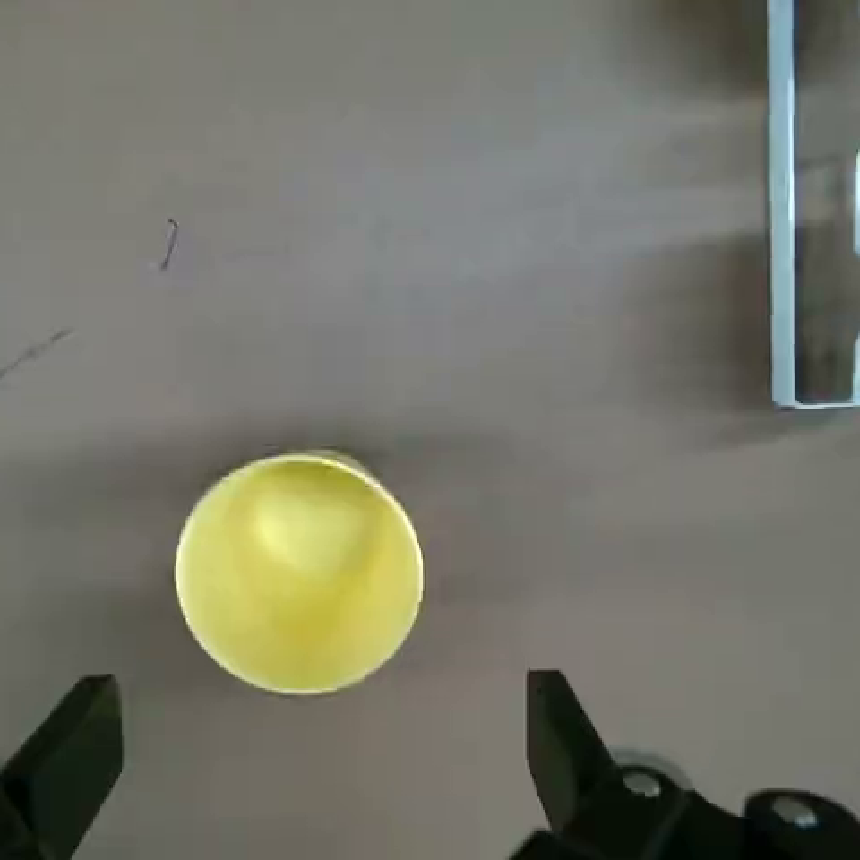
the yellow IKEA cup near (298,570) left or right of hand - Left
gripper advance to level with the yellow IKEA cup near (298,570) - 13.4 centimeters
